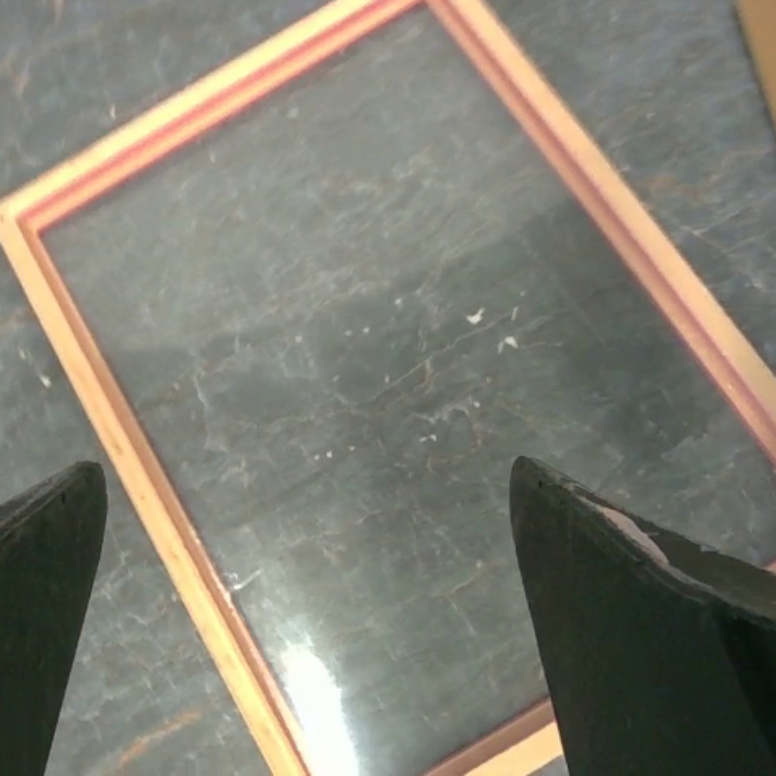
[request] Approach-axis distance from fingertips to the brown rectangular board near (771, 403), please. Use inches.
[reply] ~6.1 in.
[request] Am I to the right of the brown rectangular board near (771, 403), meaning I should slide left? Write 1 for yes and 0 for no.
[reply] 0
